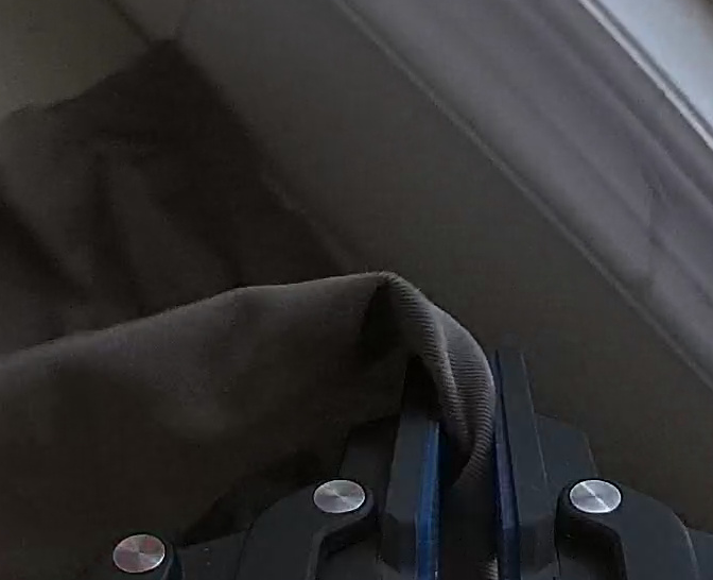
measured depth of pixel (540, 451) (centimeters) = 8
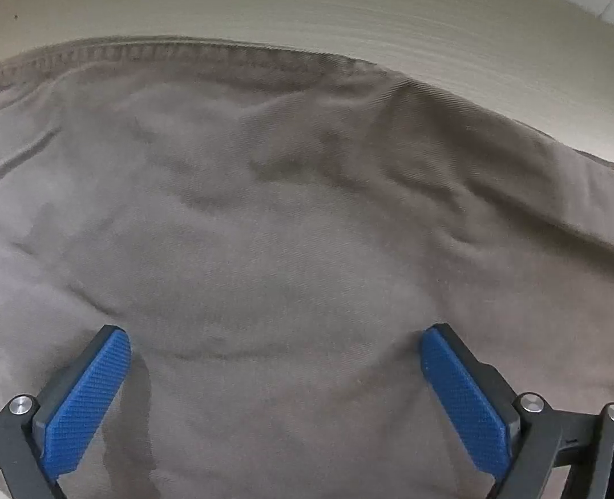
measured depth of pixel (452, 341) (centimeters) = 10
